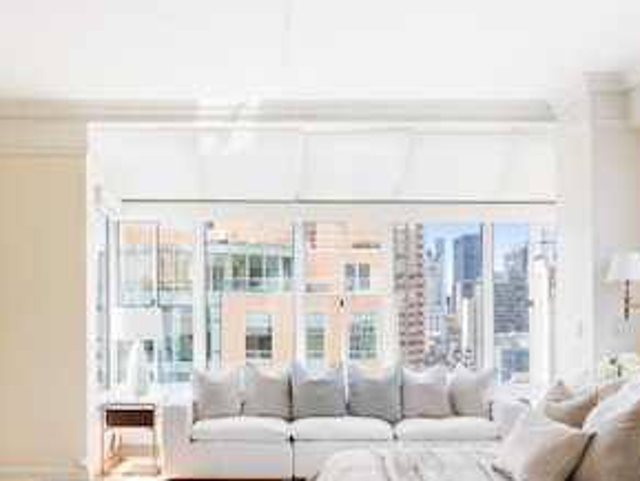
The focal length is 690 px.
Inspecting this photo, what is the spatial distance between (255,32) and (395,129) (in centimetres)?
198

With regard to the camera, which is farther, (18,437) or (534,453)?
(18,437)

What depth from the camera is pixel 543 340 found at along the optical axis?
646 centimetres

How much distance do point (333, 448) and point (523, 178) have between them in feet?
9.96

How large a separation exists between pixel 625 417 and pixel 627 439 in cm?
10

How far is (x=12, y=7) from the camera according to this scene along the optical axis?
11.8 ft

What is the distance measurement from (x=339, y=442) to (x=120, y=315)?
2.06 m

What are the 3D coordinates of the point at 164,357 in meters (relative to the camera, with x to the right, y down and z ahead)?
(-1.46, 1.11, 6.32)

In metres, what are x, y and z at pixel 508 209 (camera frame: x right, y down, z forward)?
(1.71, -0.25, 6.56)

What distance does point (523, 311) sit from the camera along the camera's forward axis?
6.53m

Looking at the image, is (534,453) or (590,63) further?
(590,63)

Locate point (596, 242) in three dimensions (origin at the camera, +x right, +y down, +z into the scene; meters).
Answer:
(1.78, 0.04, 4.62)

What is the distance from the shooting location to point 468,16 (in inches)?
151

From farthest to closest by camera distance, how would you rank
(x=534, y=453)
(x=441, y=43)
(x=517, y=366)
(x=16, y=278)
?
(x=517, y=366), (x=16, y=278), (x=441, y=43), (x=534, y=453)

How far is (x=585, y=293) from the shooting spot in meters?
4.69

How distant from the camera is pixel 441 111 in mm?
5255

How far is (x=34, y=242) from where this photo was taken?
16.5ft

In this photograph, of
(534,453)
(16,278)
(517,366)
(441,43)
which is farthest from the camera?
(517,366)

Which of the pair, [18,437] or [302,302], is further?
[302,302]

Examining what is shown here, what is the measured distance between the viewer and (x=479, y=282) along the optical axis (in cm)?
658

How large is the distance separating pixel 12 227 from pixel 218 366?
2.26m

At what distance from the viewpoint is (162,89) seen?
4.86 meters

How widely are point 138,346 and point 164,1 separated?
3.00 metres
